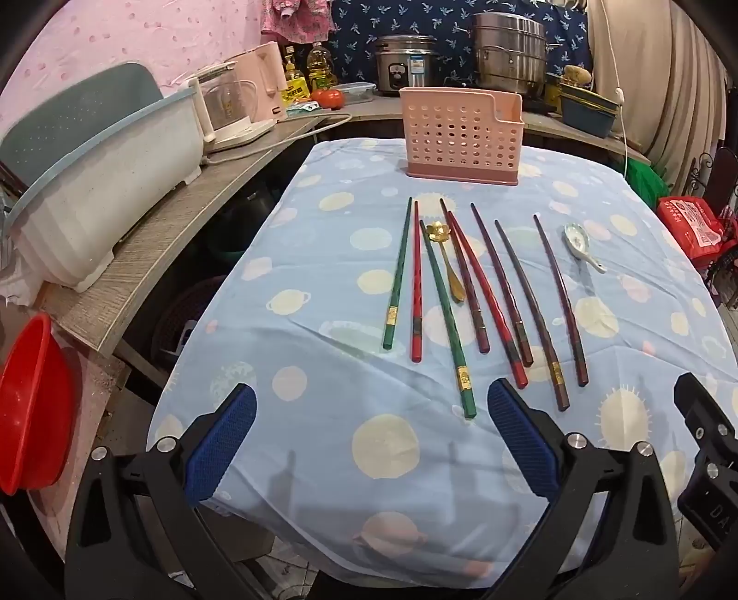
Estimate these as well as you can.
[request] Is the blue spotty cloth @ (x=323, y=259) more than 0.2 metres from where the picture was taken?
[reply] Yes.
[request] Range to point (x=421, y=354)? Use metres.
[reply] Approximately 0.219 metres.
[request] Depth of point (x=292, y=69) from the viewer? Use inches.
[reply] Approximately 29.6 inches.
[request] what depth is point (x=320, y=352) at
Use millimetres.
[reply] Approximately 233 millimetres.
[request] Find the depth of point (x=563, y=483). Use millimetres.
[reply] Approximately 48 millimetres.
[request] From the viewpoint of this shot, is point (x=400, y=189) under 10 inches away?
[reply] No.
